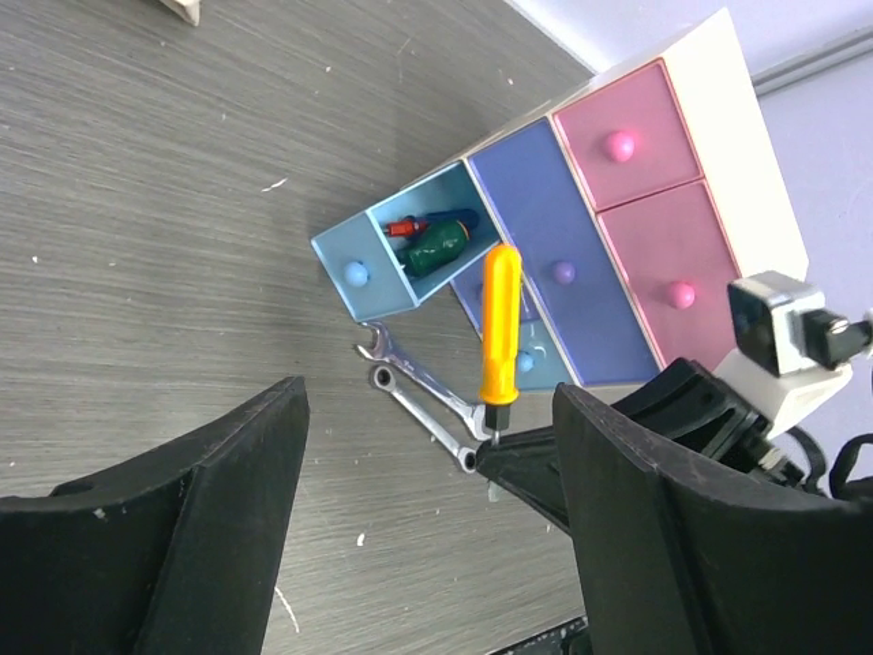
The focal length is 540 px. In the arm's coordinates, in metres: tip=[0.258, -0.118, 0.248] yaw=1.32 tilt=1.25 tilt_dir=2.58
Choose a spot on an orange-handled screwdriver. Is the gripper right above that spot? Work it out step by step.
Orange-handled screwdriver: at (501, 289)
Going straight down, the gripper lands at: (159, 426)
Offset right in the picture ≈ 0.076 m
Offset up in the picture ≈ 0.055 m
Picture right, in the arm's axes = (cos(yaw), sin(yaw)) = (cos(1.32), sin(1.32)) = (0.248, 0.969)
Picture up, in the arm's axes = (-sin(yaw), cos(yaw)) = (-0.969, 0.248)
Move = offset right · picture right + offset up · picture up = 0.076 · (0.248, 0.969) + 0.055 · (-0.969, 0.248) = (-0.034, 0.087) m
New position = tip + move = (0.258, -0.118) + (-0.034, 0.087) = (0.224, -0.031) m
Length of the move = √((-0.034)² + 0.087²) = 0.093 m
Lined up (within 0.02 m)? 0.093 ≥ 0.02, so no
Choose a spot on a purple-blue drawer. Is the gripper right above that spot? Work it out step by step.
Purple-blue drawer: at (523, 171)
Going straight down, the gripper lands at: (159, 426)
Offset right in the picture ≈ 0.188 m
Offset up in the picture ≈ 0.190 m
Picture right, in the arm's axes = (cos(yaw), sin(yaw)) = (cos(1.32), sin(1.32)) = (0.248, 0.969)
Picture up, in the arm's axes = (-sin(yaw), cos(yaw)) = (-0.969, 0.248)
Move = offset right · picture right + offset up · picture up = 0.188 · (0.248, 0.969) + 0.190 · (-0.969, 0.248) = (-0.137, 0.229) m
New position = tip + move = (0.258, -0.118) + (-0.137, 0.229) = (0.121, 0.111) m
Length of the move = √((-0.137)² + 0.229²) = 0.267 m
Lined up (within 0.02 m)? 0.267 ≥ 0.02, so no
